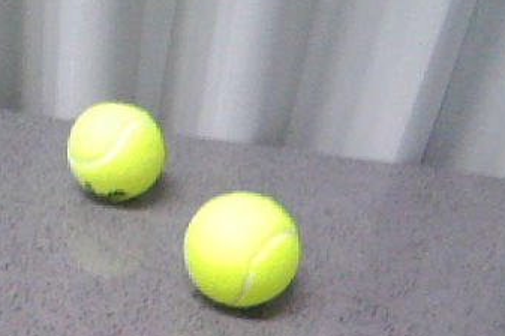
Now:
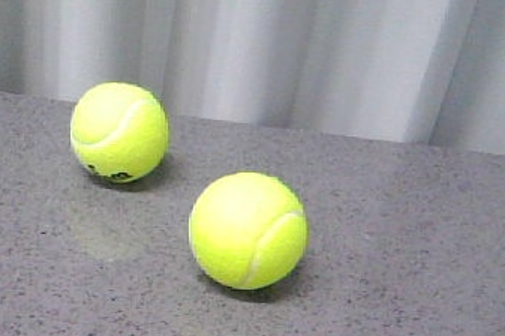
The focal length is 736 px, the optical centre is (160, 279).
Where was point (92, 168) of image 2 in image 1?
[88, 186]
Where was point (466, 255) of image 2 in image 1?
[457, 274]
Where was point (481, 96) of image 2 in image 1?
[472, 118]
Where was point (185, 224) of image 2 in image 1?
[180, 241]
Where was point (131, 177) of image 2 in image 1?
[127, 196]
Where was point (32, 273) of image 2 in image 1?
[28, 289]
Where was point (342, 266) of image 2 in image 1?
[334, 284]
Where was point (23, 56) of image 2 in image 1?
[21, 74]
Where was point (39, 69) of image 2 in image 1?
[37, 87]
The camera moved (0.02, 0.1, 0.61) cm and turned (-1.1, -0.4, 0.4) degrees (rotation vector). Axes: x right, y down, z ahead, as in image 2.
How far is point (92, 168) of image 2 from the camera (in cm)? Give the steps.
Same point in image 1: (88, 186)
Lens distortion: small
With the camera's turn undone = (88, 186) rotated by (1.1, 0.4, -0.4) degrees = (92, 172)
Shift in y = 172 − 168 = 4 px, too small to triangulate
Estimated depth ≈ 50.0 cm
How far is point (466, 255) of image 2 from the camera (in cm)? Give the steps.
Same point in image 1: (457, 274)
Lens distortion: small
With the camera's turn undone = (457, 274) rotated by (1.1, 0.4, -0.4) degrees = (463, 258)
Shift in x = 463 − 466 = -3 px, too small to triangulate
Estimated depth ≈ 48.7 cm
